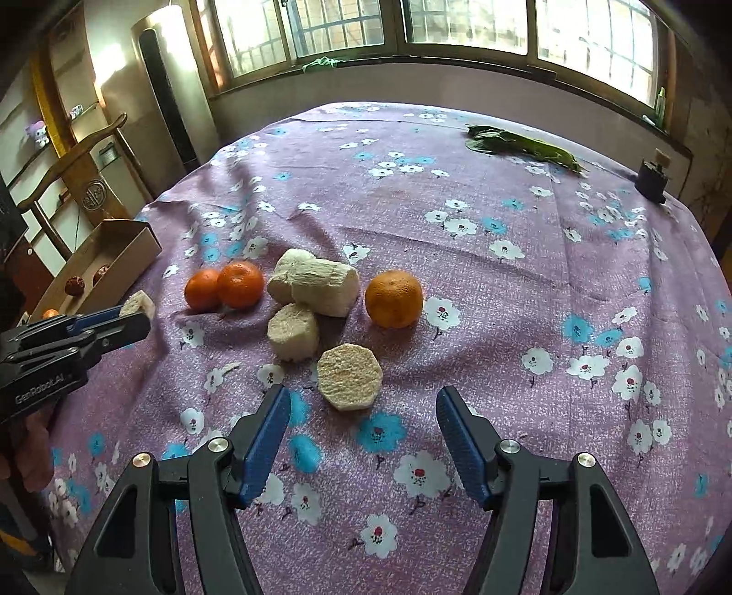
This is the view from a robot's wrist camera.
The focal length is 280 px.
**Work out which of the spot at (277, 382) and the spot at (337, 437) is closer to the camera.
a. the spot at (337, 437) b. the spot at (277, 382)**
a.

**Work out which of the spot at (364, 276) and the spot at (143, 268) is closer to the camera.
a. the spot at (364, 276) b. the spot at (143, 268)**
a.

**Work out which of the spot at (551, 109) and the spot at (302, 419) is closer to the camera.
a. the spot at (551, 109) b. the spot at (302, 419)**
b.

**the spot at (329, 149) further than 7 inches from cam
a. No b. Yes**
b.

